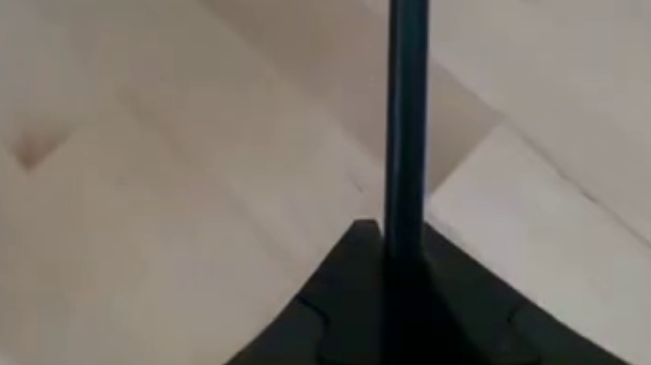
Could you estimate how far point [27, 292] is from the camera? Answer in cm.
22.1 centimeters

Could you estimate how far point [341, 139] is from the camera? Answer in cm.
23.4 centimeters

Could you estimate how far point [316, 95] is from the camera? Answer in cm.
23.8 centimeters

